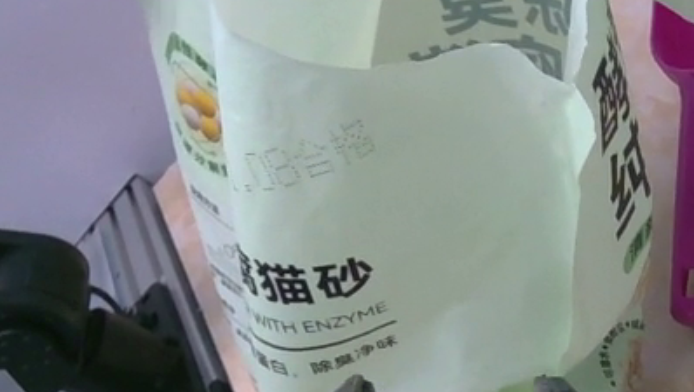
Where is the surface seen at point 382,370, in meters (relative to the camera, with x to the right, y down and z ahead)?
(0.009, 0.042, 0.181)

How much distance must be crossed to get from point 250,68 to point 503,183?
5.8cm

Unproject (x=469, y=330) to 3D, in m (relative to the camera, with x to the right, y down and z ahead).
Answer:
(0.029, 0.032, 0.175)

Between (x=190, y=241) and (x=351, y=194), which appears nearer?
(x=351, y=194)

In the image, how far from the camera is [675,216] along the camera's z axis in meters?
0.30

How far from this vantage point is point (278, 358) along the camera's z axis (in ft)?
0.60

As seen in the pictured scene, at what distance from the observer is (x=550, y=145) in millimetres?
161

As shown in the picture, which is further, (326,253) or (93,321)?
(93,321)

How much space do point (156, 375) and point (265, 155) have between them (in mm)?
426

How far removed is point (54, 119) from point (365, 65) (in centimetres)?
69.6

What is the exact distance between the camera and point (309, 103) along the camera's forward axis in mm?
164

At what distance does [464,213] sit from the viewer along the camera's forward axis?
16.7cm

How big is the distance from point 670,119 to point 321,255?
269 mm

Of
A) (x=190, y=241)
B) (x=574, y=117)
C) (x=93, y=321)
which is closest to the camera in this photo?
(x=574, y=117)

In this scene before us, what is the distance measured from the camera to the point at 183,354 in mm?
571

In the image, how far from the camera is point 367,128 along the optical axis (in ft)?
0.54

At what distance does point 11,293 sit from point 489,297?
0.39m

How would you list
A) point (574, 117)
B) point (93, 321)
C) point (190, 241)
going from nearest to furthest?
1. point (574, 117)
2. point (93, 321)
3. point (190, 241)

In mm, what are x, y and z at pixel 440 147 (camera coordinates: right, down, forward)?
(21, -10, 165)

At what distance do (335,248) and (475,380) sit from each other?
47 mm

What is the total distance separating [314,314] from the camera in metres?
0.18

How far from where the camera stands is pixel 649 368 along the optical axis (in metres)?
0.30
